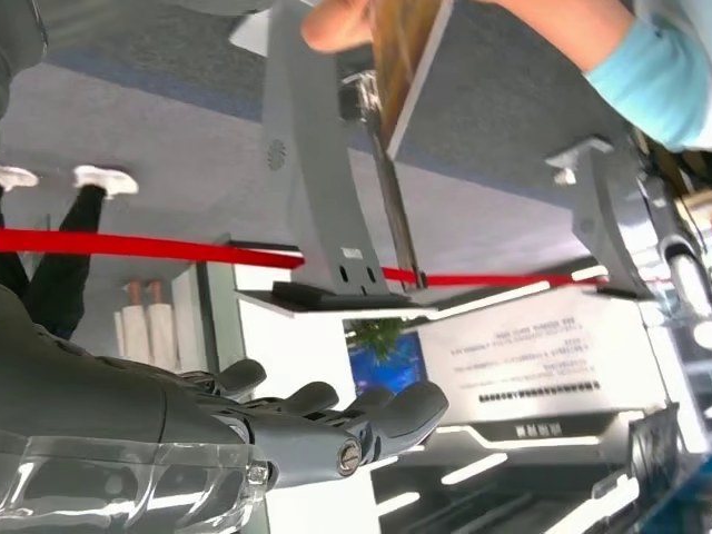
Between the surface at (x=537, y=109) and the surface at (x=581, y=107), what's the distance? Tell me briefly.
roughly 0.26 m

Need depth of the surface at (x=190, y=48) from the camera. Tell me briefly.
The depth is 1.66 m.

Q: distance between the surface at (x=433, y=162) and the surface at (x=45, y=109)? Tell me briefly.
Approximately 2.11 m.

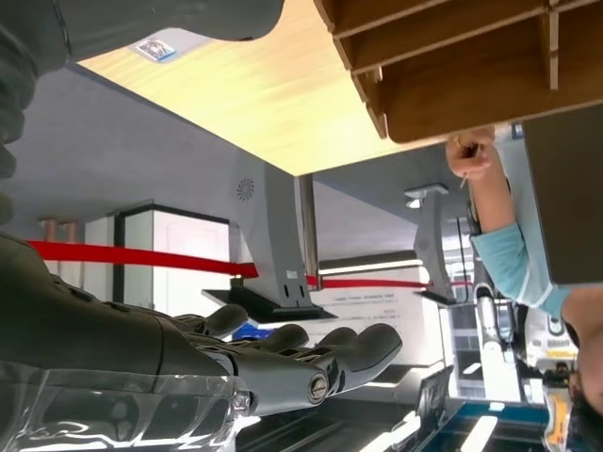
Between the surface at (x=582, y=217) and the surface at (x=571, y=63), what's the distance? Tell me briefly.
roughly 0.10 m

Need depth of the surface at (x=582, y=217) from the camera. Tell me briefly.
The depth is 0.28 m.

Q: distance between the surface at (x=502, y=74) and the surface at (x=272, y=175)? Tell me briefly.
Approximately 1.43 m.

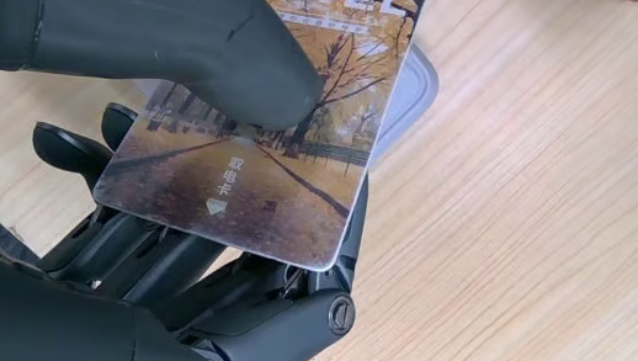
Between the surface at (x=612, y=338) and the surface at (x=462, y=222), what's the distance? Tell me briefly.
roughly 0.11 m

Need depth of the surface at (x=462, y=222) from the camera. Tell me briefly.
The depth is 0.25 m.

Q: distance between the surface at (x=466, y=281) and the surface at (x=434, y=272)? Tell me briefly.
Approximately 0.02 m.

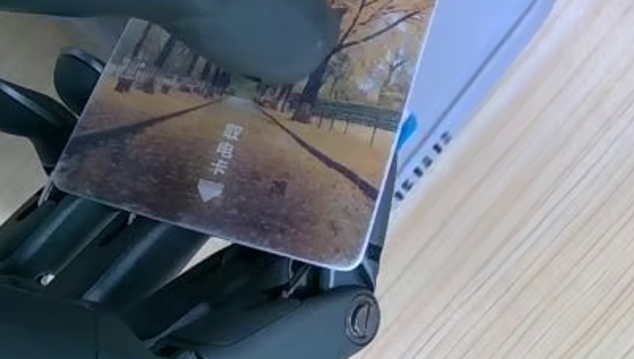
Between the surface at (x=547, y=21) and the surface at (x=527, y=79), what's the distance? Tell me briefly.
roughly 0.02 m

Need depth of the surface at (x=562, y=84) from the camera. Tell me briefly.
The depth is 0.20 m.

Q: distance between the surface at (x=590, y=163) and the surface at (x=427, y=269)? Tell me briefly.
Approximately 0.06 m.

